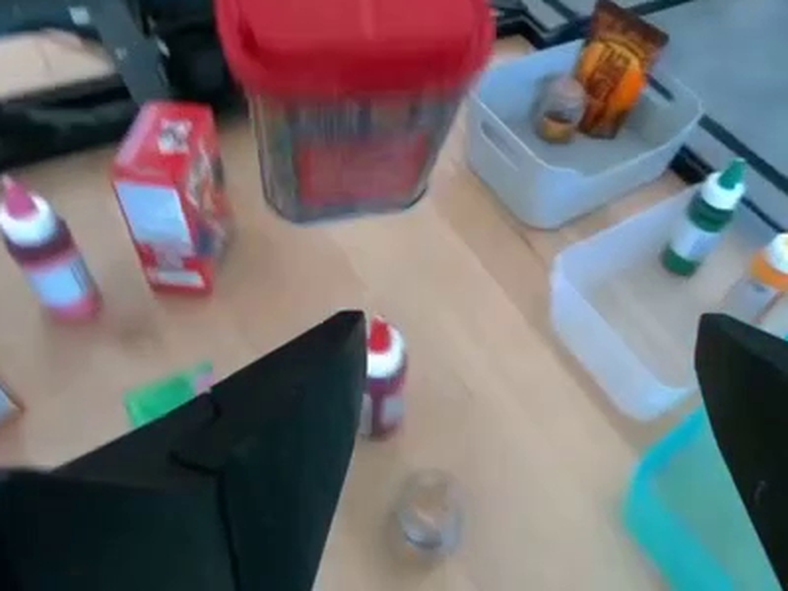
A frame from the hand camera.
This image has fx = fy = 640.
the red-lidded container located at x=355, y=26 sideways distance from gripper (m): 0.032 left
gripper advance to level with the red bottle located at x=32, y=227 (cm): 26.0
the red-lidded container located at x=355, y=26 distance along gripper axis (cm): 2.2
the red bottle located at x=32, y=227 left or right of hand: left
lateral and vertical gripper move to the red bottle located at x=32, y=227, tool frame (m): 0.277 left and 0.075 down
